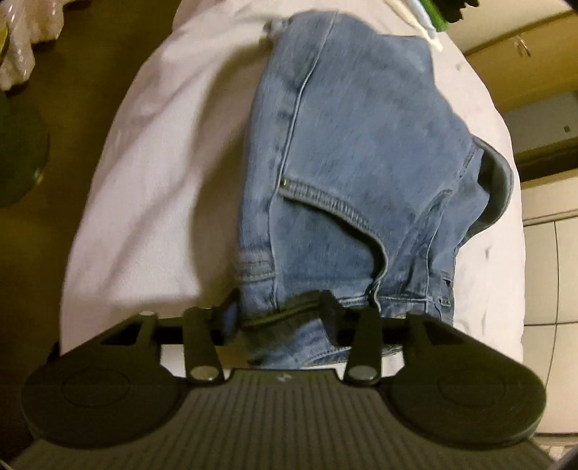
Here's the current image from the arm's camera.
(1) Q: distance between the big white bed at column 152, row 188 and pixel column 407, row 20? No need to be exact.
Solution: 743 mm
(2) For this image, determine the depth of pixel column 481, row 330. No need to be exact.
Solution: 454 mm
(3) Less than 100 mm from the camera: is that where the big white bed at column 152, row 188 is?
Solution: no
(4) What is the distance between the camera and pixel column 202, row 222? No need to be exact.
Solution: 161 mm
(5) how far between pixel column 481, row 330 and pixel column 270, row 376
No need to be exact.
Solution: 609 mm
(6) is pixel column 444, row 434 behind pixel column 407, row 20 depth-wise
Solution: no
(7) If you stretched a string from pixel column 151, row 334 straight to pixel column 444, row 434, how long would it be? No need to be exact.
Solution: 86 mm
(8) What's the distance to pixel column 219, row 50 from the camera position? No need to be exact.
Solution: 182 mm
